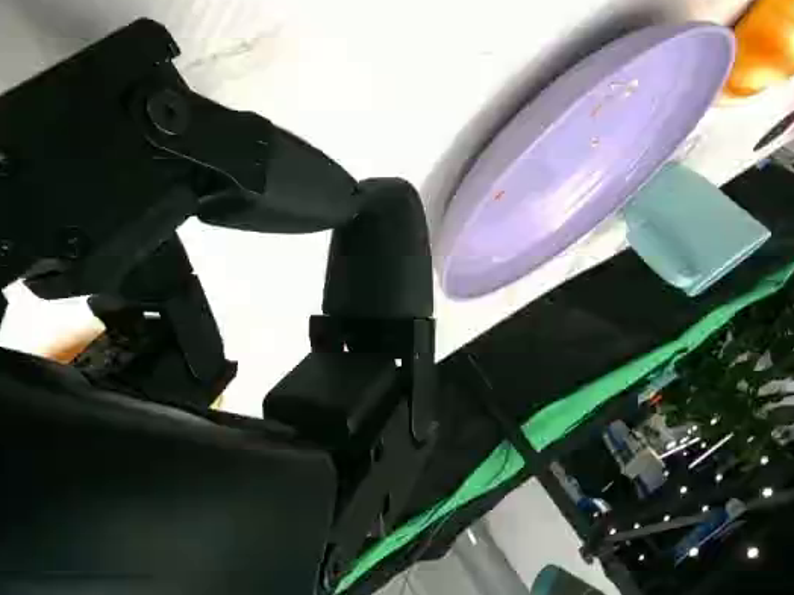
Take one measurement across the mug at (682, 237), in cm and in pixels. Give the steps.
Actual size ≈ 8.3 cm
Endpoints: (654, 269), (723, 193)
Size in pixels = √((723 - 654)² + (269 - 193)²) = 103 px
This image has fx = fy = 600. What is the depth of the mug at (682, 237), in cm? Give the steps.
Distance from the camera = focal length × actual size / size in pixels = 600 × 8.3 / 103 = 48.3 cm
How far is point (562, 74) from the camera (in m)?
0.258
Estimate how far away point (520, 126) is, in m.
0.260
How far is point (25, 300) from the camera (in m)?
0.190
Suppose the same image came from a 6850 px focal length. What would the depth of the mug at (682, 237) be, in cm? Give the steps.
Distance from the camera = focal length × actual size / size in pixels = 6850 × 8.3 / 103 = 552.0 cm
